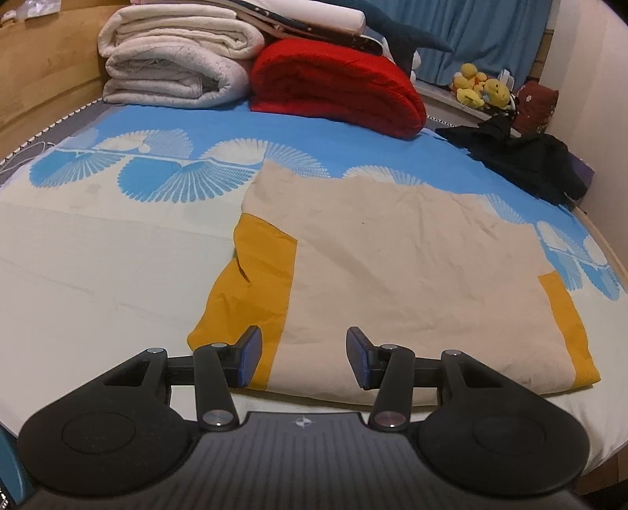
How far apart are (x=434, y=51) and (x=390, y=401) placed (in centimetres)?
225.2

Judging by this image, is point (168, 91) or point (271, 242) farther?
point (168, 91)

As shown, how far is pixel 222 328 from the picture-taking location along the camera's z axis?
0.274m

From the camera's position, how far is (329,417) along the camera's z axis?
6.1 cm

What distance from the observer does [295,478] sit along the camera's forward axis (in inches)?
1.67

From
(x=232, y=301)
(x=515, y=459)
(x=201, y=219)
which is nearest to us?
(x=515, y=459)

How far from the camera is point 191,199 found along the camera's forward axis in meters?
0.451

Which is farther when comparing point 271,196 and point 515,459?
point 271,196

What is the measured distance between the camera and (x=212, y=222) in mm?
419

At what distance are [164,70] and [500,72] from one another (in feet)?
6.696

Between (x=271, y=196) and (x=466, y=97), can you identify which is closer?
(x=271, y=196)

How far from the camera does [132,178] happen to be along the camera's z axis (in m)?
0.468

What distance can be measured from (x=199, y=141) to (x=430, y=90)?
125.6 centimetres

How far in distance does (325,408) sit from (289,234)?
220mm

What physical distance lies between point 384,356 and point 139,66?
1098mm

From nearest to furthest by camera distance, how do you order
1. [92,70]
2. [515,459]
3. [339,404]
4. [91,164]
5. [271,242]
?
[515,459], [339,404], [271,242], [91,164], [92,70]

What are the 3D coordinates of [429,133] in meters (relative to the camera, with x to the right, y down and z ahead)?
(0.488, -0.517, 1.020)

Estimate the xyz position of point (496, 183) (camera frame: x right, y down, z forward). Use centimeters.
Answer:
(65.0, -27.2, 82.4)

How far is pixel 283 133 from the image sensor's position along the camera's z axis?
0.722 m

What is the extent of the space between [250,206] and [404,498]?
405 millimetres

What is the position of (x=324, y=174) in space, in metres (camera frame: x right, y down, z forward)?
(0.036, -0.183, 0.593)

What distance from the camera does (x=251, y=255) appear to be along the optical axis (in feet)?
1.113

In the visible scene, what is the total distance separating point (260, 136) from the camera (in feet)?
2.262
